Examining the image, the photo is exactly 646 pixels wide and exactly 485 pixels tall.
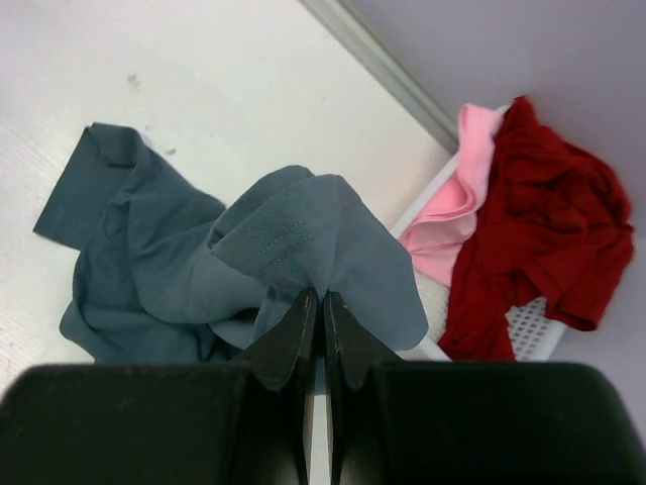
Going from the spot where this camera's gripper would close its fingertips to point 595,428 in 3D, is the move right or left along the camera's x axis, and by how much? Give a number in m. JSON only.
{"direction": "right", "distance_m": 0.021}

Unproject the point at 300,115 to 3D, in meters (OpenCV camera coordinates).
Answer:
(-0.026, -0.170, 0.541)

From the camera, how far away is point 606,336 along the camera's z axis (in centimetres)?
52.0

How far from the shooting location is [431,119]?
62.4 cm

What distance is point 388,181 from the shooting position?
578 mm

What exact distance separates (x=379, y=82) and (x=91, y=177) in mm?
413

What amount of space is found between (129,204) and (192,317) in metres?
0.137

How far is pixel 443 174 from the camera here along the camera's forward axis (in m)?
0.487

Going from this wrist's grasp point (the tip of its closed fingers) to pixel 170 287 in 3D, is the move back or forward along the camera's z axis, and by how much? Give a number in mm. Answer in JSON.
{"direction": "forward", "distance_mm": 257}

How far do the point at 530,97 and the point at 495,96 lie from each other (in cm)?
4.8

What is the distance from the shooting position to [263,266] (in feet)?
0.502

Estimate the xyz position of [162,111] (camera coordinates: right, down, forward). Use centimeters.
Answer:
(-18.9, -15.5, 47.5)

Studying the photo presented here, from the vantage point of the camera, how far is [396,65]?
2.012ft

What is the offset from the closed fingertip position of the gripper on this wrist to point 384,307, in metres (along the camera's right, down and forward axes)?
(0.028, 0.009, 0.027)

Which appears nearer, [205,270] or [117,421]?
[117,421]

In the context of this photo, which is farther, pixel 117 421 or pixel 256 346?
pixel 256 346

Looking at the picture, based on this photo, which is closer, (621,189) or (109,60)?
(109,60)

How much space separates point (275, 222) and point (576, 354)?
557 mm

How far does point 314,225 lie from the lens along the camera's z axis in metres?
0.151

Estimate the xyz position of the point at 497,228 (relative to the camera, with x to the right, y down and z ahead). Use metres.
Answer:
(0.254, -0.017, 0.567)

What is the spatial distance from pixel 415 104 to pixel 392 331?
0.519 metres

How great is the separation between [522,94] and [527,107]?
2.0cm

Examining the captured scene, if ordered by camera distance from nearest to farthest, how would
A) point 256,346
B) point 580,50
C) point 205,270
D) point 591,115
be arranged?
1. point 256,346
2. point 205,270
3. point 580,50
4. point 591,115

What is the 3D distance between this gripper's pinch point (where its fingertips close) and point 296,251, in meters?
0.019

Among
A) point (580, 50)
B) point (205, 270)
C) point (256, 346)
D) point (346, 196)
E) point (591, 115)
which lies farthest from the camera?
point (591, 115)

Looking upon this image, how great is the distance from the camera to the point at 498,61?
1.708ft

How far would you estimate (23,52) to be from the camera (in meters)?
0.430
